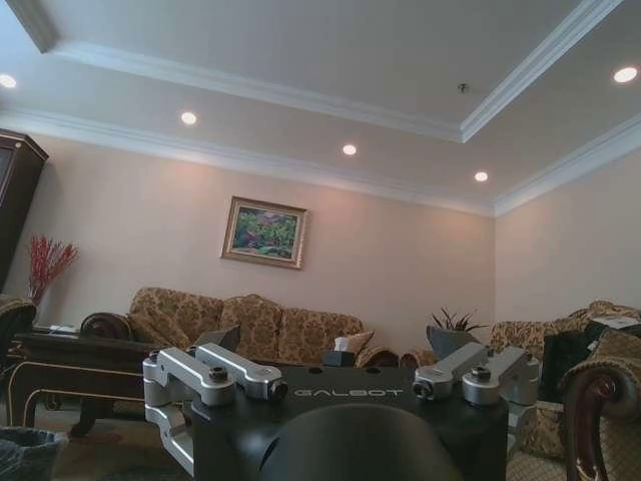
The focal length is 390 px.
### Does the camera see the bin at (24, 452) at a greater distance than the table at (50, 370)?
No.

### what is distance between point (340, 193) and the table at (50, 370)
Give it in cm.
I get 315.7 centimeters.

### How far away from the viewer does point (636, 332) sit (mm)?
Close to 1508 millimeters.

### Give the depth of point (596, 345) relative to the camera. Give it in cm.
About 154.5 centimeters.

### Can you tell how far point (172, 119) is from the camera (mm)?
Maybe 3643 millimeters.

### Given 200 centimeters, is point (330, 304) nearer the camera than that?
No.

